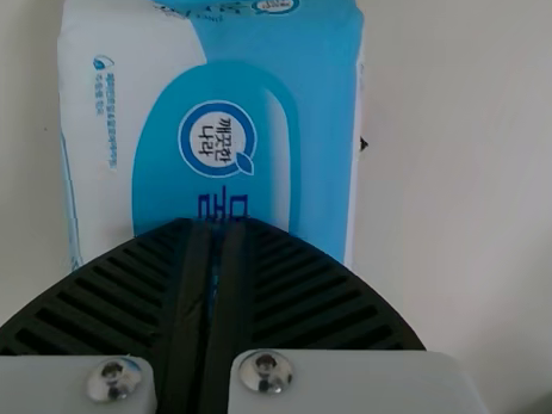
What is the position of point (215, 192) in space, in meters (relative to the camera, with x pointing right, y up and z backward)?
(-0.015, 0.004, -0.116)

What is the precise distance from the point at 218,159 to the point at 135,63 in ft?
0.102

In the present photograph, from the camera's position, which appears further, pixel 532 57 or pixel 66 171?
pixel 532 57

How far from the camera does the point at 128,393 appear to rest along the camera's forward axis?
63 mm

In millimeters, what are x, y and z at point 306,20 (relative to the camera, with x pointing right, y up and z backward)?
(8, 46, -115)

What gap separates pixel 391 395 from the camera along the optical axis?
0.211 ft

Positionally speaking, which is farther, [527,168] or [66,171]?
[527,168]

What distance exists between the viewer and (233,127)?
4.45 inches

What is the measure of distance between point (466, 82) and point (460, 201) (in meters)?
0.043

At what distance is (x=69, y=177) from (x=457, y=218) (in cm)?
13.7

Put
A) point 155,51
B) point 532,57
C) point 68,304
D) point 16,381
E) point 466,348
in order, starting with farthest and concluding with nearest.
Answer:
point 466,348
point 532,57
point 155,51
point 68,304
point 16,381

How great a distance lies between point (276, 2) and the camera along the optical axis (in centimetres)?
11.9

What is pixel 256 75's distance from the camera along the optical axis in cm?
11.2

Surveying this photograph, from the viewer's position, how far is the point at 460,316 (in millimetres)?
189

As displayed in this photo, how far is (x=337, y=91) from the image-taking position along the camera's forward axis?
0.116 m

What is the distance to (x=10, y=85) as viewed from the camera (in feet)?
0.504

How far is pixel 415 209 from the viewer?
0.177m

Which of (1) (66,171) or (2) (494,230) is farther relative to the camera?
(2) (494,230)

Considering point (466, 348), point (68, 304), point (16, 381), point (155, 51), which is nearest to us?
point (16, 381)

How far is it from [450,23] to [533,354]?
0.444 ft

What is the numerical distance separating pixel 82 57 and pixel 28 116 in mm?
60

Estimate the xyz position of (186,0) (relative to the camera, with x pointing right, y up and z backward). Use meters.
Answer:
(-0.024, 0.056, -0.122)

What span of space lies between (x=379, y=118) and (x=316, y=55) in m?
0.061
